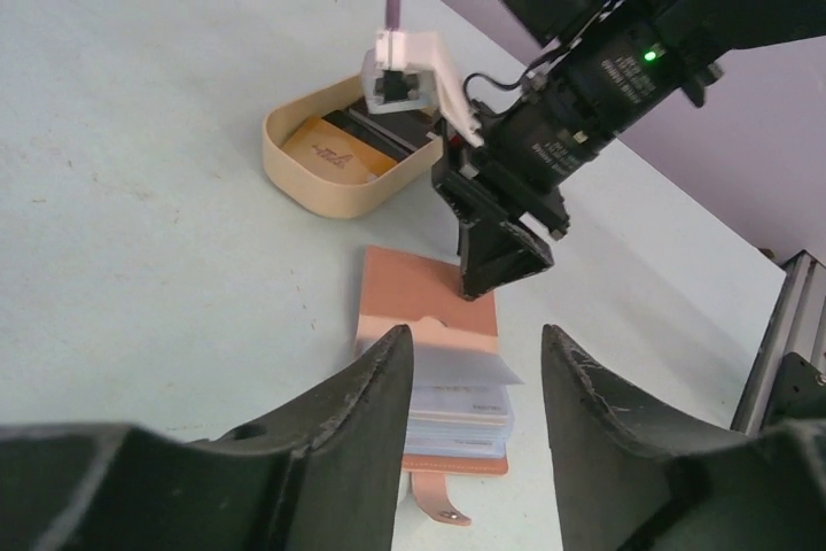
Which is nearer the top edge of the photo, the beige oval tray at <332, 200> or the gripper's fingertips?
The beige oval tray at <332, 200> is closer to the top edge than the gripper's fingertips.
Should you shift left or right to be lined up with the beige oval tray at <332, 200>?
Confirmed: left.
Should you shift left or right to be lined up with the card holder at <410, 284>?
Confirmed: left.
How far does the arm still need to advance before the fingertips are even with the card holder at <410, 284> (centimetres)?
Looks like 14.2 centimetres.
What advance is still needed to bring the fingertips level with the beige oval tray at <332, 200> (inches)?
The beige oval tray at <332, 200>: 7.8 inches.
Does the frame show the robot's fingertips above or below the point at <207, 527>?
In the frame, the robot's fingertips are above the point at <207, 527>.
